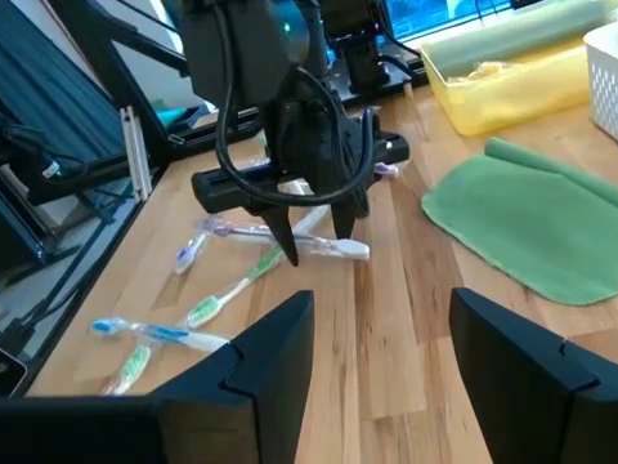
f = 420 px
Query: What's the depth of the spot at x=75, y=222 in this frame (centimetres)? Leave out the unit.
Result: 283.1
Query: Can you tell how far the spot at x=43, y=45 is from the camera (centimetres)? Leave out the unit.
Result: 273.5
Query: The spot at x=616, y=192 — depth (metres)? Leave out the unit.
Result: 0.300
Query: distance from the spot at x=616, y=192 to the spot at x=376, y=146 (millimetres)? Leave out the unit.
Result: 192
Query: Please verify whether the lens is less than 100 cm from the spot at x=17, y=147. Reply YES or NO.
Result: YES
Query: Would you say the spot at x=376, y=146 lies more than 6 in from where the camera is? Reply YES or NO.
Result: YES
